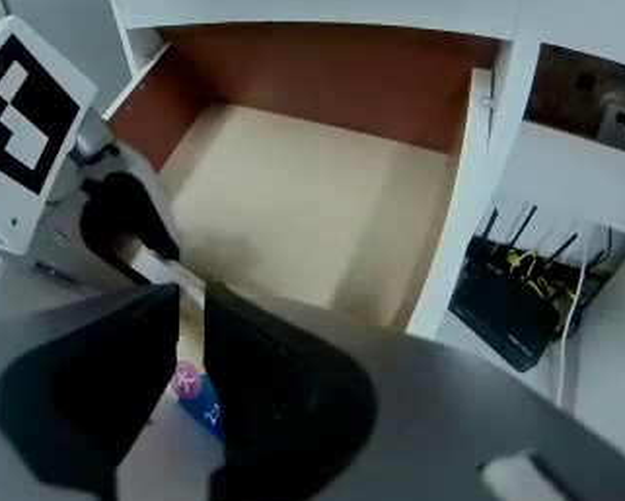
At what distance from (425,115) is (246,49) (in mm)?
162

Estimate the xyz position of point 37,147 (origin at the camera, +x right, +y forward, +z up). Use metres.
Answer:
(-0.112, 0.081, 0.036)

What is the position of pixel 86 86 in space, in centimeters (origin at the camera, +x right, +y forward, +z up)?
(-11.0, 10.0, 7.8)

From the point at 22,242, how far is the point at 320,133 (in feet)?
0.876

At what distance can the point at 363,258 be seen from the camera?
25.1cm

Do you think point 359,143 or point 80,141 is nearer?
point 80,141

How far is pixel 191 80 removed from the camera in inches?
11.15

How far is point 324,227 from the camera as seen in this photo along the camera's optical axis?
262 millimetres

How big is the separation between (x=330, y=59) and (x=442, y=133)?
0.361 ft

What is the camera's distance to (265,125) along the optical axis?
11.79 inches

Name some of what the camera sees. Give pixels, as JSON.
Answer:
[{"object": "black router", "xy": [507, 301]}]

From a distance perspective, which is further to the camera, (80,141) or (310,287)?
(310,287)

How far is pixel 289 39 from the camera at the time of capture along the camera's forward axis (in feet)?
0.631

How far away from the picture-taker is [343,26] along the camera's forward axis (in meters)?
0.168

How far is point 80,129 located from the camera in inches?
4.16

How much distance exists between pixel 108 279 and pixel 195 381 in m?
0.103

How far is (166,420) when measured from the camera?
0.184 meters

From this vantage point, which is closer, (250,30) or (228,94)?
(250,30)
